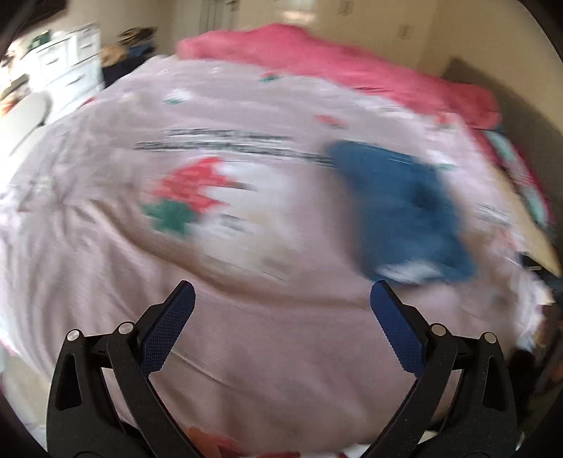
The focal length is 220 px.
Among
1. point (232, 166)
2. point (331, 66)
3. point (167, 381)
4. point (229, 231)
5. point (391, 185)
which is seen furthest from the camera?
point (331, 66)

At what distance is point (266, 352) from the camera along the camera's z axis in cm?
13.2

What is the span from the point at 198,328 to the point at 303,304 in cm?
8.0

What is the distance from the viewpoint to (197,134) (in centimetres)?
26.7

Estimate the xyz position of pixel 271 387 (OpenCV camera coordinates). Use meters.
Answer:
(-0.007, 0.111, 0.117)

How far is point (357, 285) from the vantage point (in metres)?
0.173

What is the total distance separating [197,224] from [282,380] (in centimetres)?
14.4

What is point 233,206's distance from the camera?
0.206 metres

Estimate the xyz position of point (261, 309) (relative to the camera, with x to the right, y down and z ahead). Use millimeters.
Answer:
(-14, 61, 149)

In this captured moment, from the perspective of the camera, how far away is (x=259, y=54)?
56.4 centimetres

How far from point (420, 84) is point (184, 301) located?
112.3cm

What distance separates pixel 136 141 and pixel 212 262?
222 mm

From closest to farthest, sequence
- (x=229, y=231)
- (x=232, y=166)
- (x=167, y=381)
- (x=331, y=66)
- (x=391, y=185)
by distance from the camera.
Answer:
1. (x=167, y=381)
2. (x=229, y=231)
3. (x=391, y=185)
4. (x=232, y=166)
5. (x=331, y=66)

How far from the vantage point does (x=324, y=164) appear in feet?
0.912

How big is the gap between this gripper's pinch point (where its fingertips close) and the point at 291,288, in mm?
37

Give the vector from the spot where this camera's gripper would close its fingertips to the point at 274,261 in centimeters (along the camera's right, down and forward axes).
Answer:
(-0.5, -0.5, 4.5)

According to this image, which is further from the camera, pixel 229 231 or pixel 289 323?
pixel 229 231

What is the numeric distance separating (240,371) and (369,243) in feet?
0.484

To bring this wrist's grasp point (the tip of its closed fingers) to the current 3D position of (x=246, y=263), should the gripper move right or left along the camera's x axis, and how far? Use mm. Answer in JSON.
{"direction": "left", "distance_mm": 28}

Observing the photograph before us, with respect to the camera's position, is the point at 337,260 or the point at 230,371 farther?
the point at 337,260

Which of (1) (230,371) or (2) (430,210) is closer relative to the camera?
(1) (230,371)

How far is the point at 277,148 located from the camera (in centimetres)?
27.7

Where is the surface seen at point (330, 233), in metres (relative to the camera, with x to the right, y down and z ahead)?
(0.048, 0.008, 0.208)

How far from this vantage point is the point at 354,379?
0.126 m

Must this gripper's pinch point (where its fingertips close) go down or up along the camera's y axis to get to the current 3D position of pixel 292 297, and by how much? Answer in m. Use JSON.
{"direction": "down", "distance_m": 0.021}

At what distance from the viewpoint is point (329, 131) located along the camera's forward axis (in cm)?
34.5

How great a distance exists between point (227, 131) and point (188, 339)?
26.3cm
